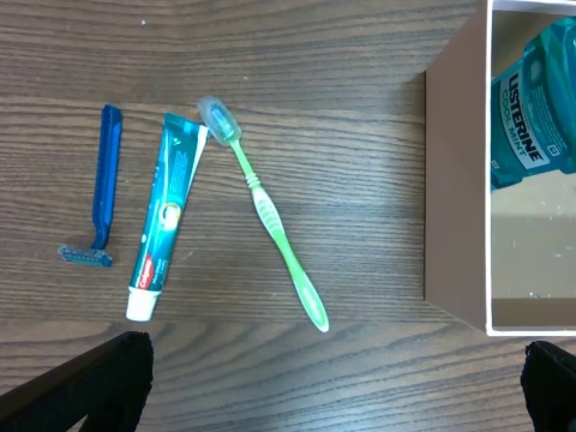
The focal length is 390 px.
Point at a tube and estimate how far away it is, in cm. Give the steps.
Position in the image: (184, 133)
Opposite edges: (145, 320), (187, 120)
Span in pixels = sqrt((187 - 145)**2 + (320 - 120)**2) = 204 px
True span ~ 14.2 cm
Depth = focal length * true span / span in pixels = 390 * 14.2 / 204 = 27.1 cm
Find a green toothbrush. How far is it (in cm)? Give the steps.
Position in the image: (223, 127)
Opposite edges: (207, 98), (328, 323)
Span in pixels = sqrt((328 - 207)**2 + (323 - 98)**2) = 255 px
True span ~ 18.2 cm
Depth = focal length * true span / span in pixels = 390 * 18.2 / 255 = 27.8 cm
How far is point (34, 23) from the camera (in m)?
0.28
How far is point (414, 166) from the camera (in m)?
0.31
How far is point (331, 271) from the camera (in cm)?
29.7
